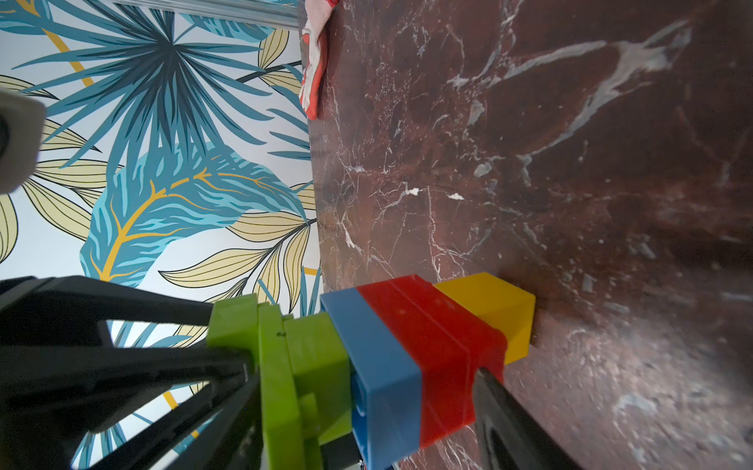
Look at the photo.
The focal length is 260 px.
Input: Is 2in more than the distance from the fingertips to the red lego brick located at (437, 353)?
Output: yes
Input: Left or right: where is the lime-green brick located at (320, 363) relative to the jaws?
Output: left
